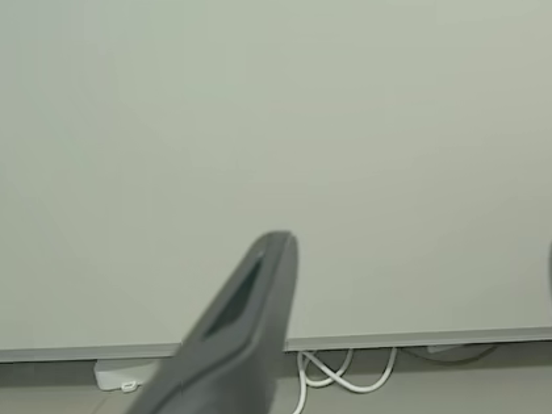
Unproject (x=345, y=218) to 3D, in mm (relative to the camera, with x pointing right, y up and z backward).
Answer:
(82, -14, -774)

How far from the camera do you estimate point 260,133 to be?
75.4cm

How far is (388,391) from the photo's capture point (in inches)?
33.58

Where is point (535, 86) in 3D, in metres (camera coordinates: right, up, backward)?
(0.274, 0.131, -0.650)

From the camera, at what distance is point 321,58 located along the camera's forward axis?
2.291ft

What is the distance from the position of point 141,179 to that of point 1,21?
0.716ft

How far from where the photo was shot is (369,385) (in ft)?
2.850

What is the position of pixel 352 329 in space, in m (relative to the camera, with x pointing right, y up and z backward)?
(0.100, -0.161, -0.842)

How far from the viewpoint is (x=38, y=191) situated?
2.819 ft

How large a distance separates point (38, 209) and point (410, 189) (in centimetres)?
45.9

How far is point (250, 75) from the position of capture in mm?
728

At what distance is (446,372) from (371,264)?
0.678 ft

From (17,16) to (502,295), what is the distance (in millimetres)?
634

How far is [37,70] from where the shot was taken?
78.8 centimetres

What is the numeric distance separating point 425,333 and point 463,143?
0.267 metres

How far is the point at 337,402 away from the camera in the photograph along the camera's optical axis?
0.857 meters

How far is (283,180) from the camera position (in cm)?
77.2
